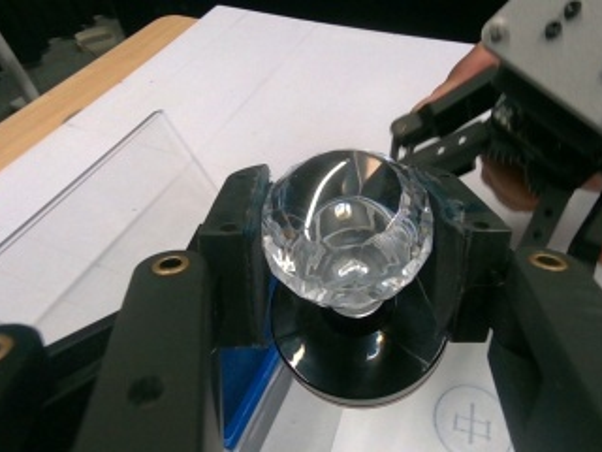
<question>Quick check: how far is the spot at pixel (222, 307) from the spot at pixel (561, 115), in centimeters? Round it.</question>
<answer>About 12 cm</answer>
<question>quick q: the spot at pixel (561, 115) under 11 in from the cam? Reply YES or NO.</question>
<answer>YES</answer>
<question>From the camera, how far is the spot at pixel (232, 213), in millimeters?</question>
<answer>About 89 mm</answer>
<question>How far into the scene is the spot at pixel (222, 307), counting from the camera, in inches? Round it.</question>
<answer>About 3 in</answer>
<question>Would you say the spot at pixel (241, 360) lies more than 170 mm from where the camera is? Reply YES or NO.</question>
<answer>YES</answer>
